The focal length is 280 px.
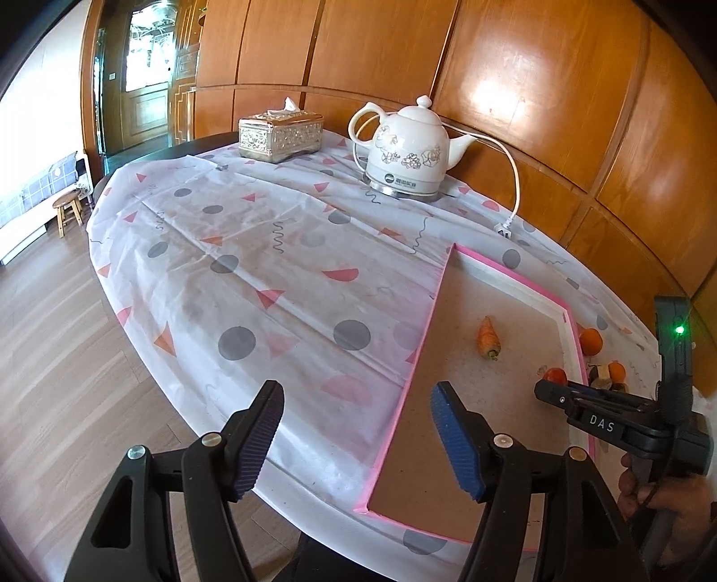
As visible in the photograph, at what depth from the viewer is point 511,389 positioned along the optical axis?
0.22 meters

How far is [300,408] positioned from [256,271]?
149 millimetres

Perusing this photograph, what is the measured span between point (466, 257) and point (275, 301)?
0.23 metres

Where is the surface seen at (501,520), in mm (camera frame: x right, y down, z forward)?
(33, 47, 42)

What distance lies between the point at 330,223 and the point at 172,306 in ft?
0.73

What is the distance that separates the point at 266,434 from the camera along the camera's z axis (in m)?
0.09

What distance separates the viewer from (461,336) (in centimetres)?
25.0

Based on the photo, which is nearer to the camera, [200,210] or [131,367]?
[200,210]

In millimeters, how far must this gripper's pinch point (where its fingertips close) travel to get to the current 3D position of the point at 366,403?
68

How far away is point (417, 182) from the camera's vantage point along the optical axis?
439 millimetres

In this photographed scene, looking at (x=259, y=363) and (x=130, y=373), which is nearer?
(x=259, y=363)

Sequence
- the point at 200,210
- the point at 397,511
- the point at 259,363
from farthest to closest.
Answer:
the point at 200,210
the point at 259,363
the point at 397,511

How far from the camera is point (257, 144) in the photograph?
0.47 metres

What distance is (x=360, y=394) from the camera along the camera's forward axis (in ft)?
0.64

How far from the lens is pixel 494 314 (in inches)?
11.15

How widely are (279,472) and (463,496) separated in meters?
0.13

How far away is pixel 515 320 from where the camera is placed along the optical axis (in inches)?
11.22

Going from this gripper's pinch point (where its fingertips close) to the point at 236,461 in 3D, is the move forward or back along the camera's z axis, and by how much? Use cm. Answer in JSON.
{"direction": "back", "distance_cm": 6.7}

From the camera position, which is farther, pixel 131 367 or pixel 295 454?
pixel 131 367

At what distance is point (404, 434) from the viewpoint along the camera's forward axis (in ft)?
0.57

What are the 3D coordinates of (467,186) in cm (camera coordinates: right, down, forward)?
(23.7, -26.9, 51.0)

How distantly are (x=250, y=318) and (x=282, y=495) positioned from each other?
0.14 m

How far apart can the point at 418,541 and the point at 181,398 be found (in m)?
0.21

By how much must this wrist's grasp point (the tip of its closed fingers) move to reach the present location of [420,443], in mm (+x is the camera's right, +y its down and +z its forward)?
(45, 56, 42)

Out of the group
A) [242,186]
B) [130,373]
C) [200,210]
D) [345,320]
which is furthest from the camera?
[130,373]

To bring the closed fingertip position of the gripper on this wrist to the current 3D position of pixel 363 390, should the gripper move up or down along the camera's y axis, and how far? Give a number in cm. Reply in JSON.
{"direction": "down", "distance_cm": 2.3}

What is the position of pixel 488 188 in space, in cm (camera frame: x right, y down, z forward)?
(28.2, -26.4, 49.7)
